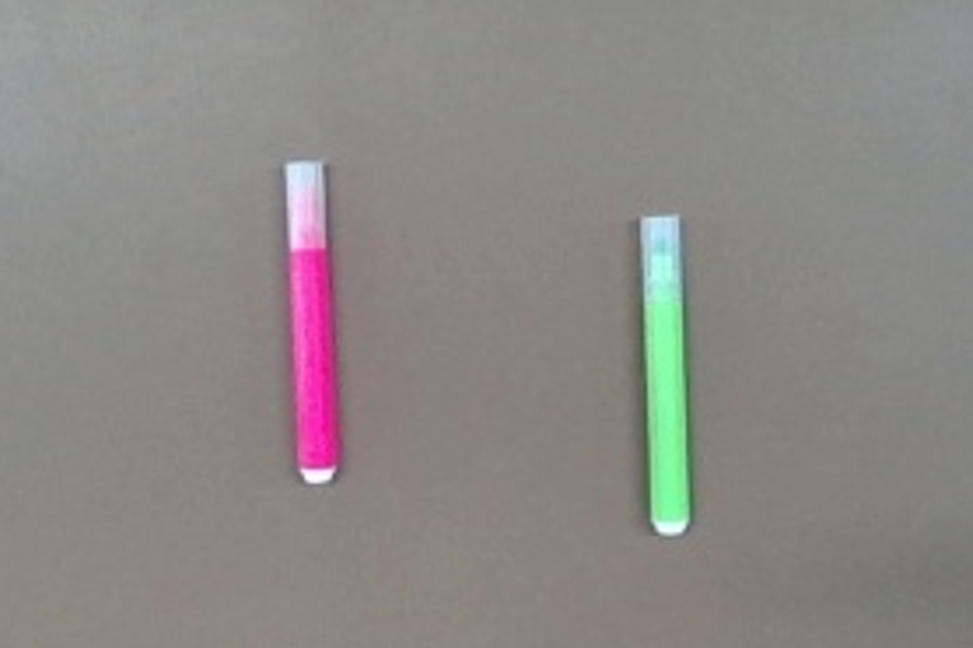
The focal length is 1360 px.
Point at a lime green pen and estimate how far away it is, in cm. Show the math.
Pixel: (659, 380)
Endpoints: (660, 215), (670, 533)
Span in pixels = √((670 − 660)² + (533 − 215)²) = 318 px
Real span ≈ 13.4 cm
Depth = focal length × real span / span in pixels = 1360 × 13.4 / 318 = 57.3 cm
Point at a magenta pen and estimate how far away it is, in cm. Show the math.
Pixel: (309, 324)
Endpoints: (304, 162), (319, 480)
Span in pixels = √((319 − 304)² + (480 − 162)²) = 318 px
Real span ≈ 13.3 cm
Depth = focal length × real span / span in pixels = 1360 × 13.3 / 318 = 56.9 cm
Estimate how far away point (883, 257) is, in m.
0.557
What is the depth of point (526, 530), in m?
0.585
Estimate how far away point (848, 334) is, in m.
0.563
